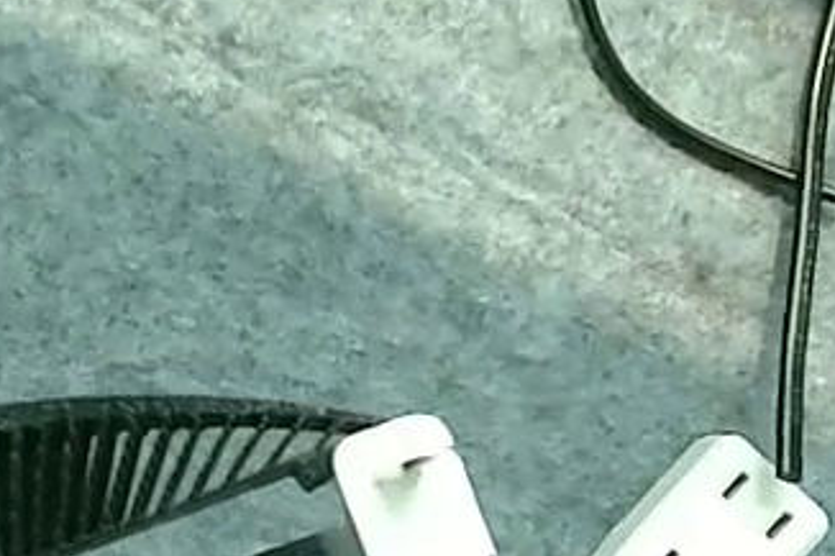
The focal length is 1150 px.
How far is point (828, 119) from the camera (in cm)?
25.1
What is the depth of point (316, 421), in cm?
15.2
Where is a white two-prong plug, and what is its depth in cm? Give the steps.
Position in the image: (418, 523)
Opposite edges: (359, 545), (477, 503)
Span in pixels = √((477 - 359)² + (545 - 503)²) = 125 px
Real span ≈ 1.6 cm
Depth = focal length · real span / span in pixels = 1150 · 1.6 / 125 = 14.7 cm
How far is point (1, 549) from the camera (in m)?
0.14
